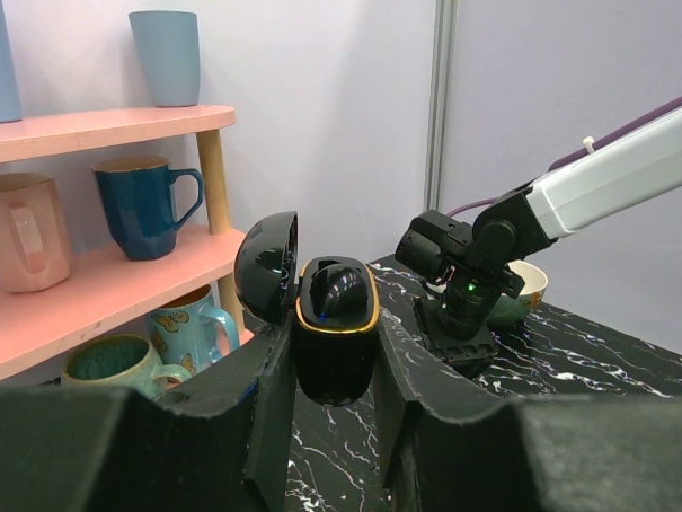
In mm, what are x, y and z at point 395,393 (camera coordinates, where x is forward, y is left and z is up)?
(82, -10, -26)

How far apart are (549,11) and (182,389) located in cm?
87.7

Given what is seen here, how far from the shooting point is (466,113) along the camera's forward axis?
2.985 feet

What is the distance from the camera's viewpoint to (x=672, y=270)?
695mm

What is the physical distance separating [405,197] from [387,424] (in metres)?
0.928

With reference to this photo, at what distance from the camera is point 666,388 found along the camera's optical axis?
588 mm

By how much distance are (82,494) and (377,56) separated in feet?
2.889

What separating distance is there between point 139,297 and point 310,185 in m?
0.434

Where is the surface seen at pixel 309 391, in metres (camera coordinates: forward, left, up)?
(0.125, 0.009, -0.039)

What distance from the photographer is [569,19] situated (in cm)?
71.9

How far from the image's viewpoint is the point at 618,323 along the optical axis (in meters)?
0.772

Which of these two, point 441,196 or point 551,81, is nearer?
point 551,81

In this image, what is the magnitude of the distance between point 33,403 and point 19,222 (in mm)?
452

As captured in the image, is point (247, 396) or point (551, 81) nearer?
point (247, 396)

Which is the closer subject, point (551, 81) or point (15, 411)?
point (15, 411)

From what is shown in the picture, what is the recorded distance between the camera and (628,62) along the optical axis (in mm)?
671

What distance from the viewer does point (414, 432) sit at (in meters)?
0.063

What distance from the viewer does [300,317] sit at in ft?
0.376

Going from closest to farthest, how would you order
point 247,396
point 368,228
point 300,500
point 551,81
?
point 247,396
point 300,500
point 551,81
point 368,228

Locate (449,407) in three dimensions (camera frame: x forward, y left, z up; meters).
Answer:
(0.069, -0.017, -0.024)

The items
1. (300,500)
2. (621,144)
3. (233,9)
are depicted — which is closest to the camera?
(621,144)

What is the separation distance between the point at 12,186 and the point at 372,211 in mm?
652

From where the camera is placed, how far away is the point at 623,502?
0.030m
